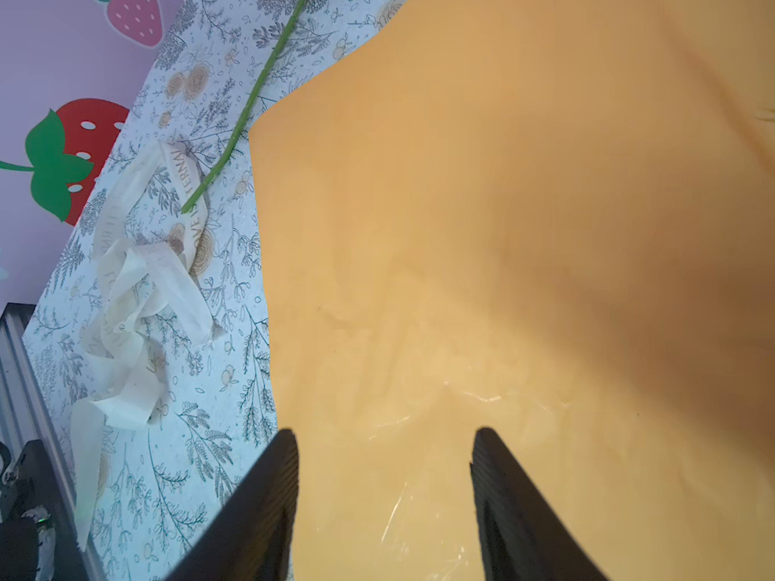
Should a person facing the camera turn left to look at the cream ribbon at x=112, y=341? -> No.
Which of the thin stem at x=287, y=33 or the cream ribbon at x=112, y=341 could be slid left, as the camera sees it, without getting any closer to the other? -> The cream ribbon.
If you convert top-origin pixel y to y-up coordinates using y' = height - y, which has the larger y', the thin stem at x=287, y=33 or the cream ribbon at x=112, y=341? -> The thin stem.
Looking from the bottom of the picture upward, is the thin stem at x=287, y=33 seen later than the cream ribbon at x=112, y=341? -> Yes.
